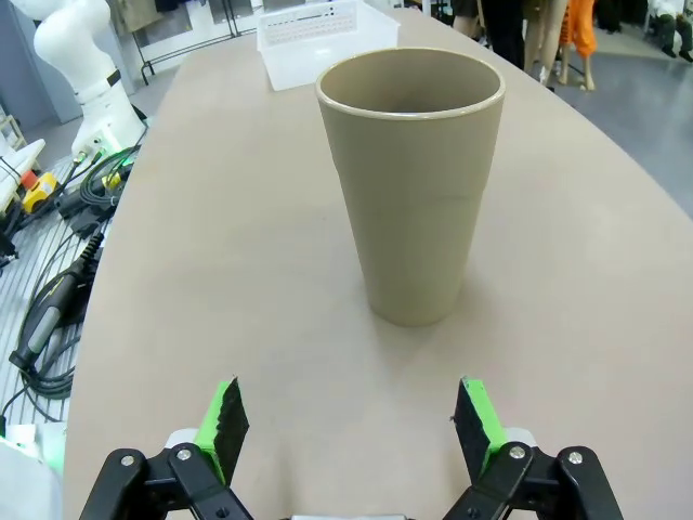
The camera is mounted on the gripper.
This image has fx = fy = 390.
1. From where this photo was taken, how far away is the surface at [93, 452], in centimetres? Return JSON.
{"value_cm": 21.8}
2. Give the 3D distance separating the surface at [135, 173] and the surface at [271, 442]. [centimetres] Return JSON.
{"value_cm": 39.5}
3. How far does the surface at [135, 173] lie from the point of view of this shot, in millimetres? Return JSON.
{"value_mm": 445}
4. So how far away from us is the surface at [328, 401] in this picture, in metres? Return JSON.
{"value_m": 0.235}
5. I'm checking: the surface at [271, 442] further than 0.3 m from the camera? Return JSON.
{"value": false}
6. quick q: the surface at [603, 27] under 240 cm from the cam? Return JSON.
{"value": false}
